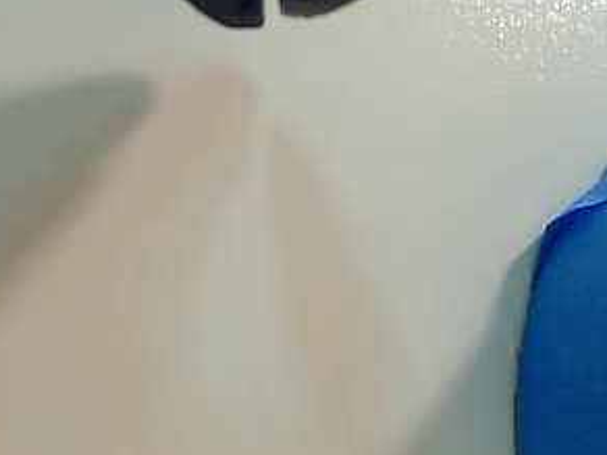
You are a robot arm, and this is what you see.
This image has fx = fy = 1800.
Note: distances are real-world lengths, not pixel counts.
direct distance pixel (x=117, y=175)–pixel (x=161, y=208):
0.5 cm
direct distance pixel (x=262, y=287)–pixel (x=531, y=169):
3.4 cm
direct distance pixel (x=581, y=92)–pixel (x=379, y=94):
2.6 cm
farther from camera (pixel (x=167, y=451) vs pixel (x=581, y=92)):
Pixel (x=581, y=92)
